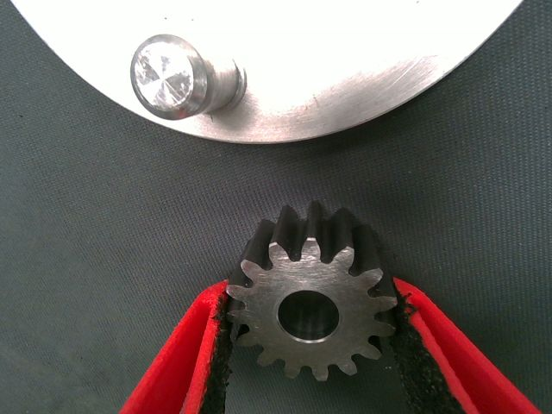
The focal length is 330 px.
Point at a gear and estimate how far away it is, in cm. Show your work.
Location: (310, 315)
Edges: (232, 321), (380, 268)
Size in pixels = sqrt((380 - 232)**2 + (321 - 268)**2) = 157 px
Real size ~ 3.9 cm
Distance = focal length * real size / size in pixels = 330 * 3.9 / 157 = 8.2 cm
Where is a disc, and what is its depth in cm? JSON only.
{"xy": [345, 59], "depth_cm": 7.4}
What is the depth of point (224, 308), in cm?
8.4
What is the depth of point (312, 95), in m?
0.078
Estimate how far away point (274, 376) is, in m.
0.116
